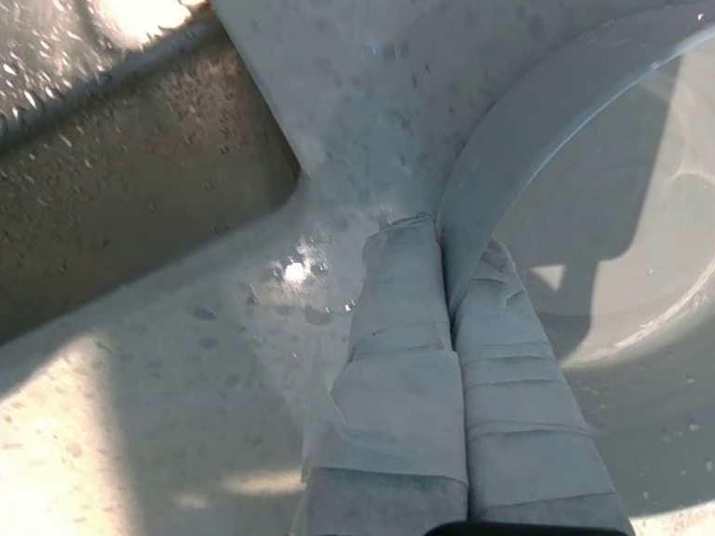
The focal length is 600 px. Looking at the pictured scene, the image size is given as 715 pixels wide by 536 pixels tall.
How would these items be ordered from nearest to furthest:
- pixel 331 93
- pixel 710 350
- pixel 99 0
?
pixel 331 93 < pixel 710 350 < pixel 99 0

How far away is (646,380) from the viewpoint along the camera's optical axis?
0.19 m

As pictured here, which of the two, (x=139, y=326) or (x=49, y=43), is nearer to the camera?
(x=139, y=326)

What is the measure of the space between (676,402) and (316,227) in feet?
0.42

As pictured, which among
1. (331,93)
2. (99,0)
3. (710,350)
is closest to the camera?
(331,93)

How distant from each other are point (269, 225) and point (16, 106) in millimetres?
253

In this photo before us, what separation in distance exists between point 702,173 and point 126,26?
28.4cm

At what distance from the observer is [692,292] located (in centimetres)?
18.9

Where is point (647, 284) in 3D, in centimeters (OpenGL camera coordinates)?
(9.3, -0.5, -18.8)

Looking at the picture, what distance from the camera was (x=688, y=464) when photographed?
180 mm

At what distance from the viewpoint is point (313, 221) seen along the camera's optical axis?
156mm

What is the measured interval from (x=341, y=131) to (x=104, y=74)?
235 millimetres

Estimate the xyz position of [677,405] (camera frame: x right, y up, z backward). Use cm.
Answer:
(10.2, -4.4, -18.6)

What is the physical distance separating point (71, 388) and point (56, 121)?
215 millimetres

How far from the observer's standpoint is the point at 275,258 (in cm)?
15.7

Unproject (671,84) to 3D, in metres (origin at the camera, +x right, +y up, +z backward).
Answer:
(0.085, 0.050, -0.159)

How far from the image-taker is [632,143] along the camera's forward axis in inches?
6.65

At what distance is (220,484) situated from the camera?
18.8cm

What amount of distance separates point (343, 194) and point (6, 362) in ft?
0.33

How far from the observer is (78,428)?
0.571ft

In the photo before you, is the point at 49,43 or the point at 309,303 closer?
the point at 309,303

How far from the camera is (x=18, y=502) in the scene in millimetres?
183

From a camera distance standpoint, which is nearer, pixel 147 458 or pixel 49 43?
pixel 147 458
